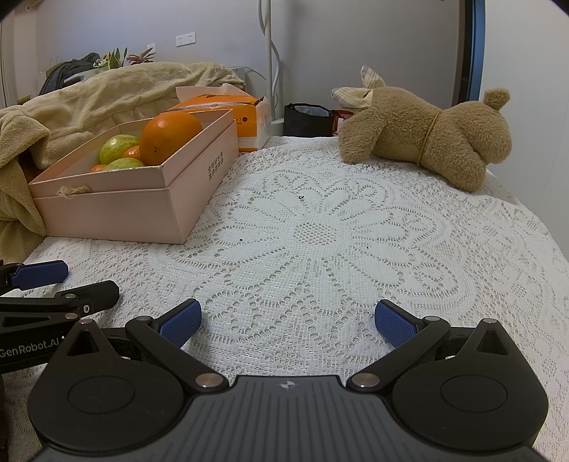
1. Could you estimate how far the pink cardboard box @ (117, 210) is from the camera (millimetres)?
Around 178 millimetres.
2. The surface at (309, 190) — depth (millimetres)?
Maybe 262 millimetres.
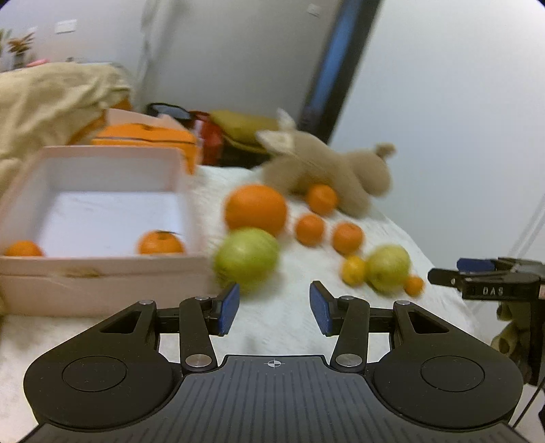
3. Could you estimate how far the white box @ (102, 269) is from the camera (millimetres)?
Around 141 millimetres.
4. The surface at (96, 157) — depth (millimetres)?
Maybe 251 millimetres.
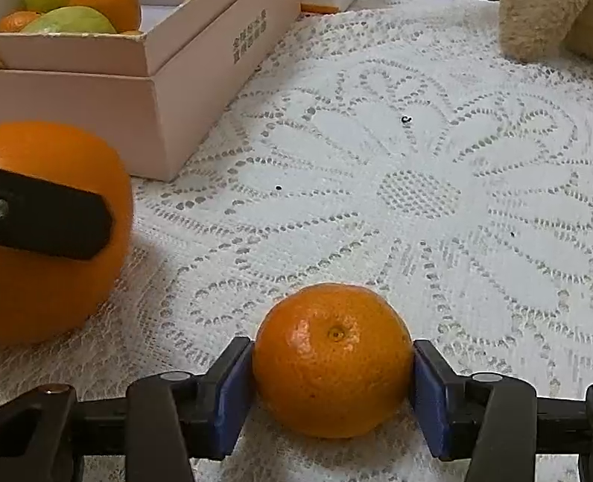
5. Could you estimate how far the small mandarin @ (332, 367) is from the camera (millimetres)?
Around 117 millimetres.
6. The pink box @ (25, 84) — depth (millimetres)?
Maybe 214 millimetres.
